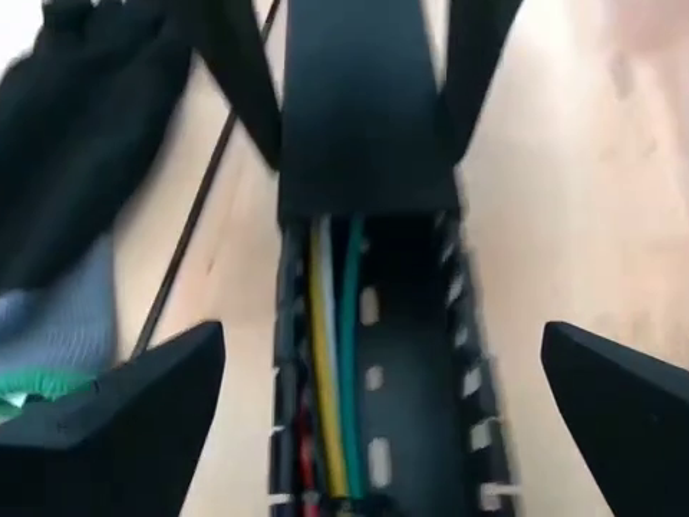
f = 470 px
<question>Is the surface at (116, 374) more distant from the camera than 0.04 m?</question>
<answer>Yes</answer>
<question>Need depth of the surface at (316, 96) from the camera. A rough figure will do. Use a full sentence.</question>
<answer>The z-distance from the camera to the surface at (316, 96) is 0.15 m.</answer>
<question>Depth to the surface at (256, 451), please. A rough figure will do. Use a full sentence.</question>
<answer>Measured from the camera, the surface at (256, 451) is 0.14 m away.</answer>
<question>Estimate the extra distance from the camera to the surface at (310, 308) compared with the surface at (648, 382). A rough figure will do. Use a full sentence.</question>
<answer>The front-to-back separation from the surface at (648, 382) back to the surface at (310, 308) is 0.05 m.</answer>
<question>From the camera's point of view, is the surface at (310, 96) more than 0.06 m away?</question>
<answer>Yes</answer>
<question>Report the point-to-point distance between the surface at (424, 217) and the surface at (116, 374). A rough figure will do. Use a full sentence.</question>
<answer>The actual distance between the surface at (424, 217) and the surface at (116, 374) is close to 0.09 m.</answer>
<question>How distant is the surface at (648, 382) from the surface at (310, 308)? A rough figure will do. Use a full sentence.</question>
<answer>The surface at (648, 382) lies at a distance from the surface at (310, 308) of about 0.08 m.</answer>
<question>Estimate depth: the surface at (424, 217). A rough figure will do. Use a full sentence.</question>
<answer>The image puts the surface at (424, 217) at a depth of 0.13 m.</answer>
